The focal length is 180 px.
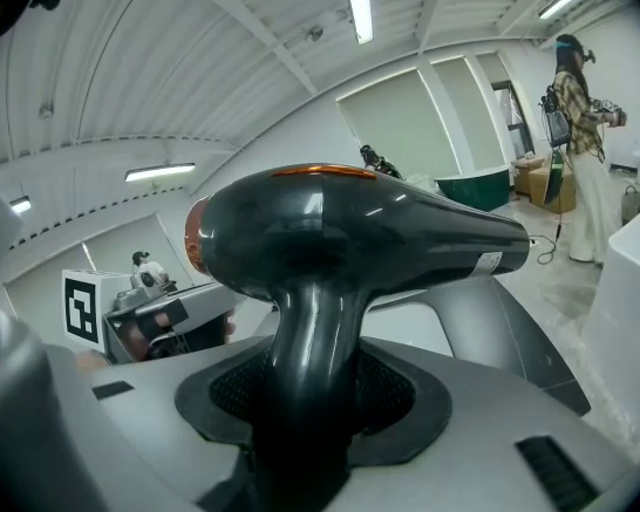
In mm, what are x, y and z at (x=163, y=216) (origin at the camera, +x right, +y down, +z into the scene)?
(-3478, -853, 3121)

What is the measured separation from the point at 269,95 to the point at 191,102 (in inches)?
44.70

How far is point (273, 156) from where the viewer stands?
2.994m

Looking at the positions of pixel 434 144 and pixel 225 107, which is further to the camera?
pixel 434 144

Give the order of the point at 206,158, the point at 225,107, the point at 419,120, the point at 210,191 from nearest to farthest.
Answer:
the point at 225,107, the point at 419,120, the point at 206,158, the point at 210,191

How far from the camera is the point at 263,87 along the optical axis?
1753mm

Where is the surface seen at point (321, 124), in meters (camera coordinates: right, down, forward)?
(0.032, -2.246, 2.601)

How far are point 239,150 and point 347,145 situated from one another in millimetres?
2098

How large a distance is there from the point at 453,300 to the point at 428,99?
11.240 ft

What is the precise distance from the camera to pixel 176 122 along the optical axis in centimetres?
151.6

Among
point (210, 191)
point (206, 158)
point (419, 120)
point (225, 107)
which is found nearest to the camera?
point (225, 107)

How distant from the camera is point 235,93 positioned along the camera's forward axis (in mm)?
1615

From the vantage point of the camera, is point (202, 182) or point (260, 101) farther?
point (202, 182)

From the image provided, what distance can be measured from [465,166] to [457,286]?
3.213 meters

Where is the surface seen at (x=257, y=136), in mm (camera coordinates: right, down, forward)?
(-1193, -2263, 2857)

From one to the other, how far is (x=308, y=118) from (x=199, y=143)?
186.8cm

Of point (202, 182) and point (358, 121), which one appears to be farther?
point (202, 182)

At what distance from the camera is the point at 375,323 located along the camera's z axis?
480mm

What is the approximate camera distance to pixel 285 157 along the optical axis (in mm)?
2966

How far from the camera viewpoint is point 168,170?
72.90 inches

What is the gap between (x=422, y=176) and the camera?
90.25 inches

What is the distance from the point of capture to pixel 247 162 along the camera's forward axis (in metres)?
3.138

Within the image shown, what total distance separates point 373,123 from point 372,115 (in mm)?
143
